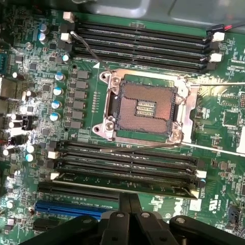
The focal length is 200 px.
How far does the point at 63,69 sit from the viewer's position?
20.9 cm

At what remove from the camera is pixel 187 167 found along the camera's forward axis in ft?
0.692

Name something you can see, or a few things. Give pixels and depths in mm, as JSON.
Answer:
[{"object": "CPU socket", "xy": [147, 107], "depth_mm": 213}, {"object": "ram", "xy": [103, 180], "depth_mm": 197}]

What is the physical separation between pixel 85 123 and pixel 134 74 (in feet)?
0.239

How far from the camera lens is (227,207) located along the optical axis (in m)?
0.218

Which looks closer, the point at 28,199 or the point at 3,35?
the point at 3,35

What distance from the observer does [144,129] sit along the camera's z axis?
0.211m

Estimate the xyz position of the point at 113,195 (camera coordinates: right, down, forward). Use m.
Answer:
(-0.009, 0.075, 0.206)

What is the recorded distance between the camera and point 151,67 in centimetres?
21.2

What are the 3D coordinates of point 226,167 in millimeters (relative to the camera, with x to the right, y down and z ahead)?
(110, 47, 215)

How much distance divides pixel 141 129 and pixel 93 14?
132mm

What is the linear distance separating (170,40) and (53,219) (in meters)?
0.226

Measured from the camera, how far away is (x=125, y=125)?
0.690 feet

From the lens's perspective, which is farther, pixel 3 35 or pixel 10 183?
pixel 10 183

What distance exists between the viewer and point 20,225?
21.0cm

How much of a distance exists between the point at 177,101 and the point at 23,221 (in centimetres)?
21.0

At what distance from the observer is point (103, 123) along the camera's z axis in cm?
20.7
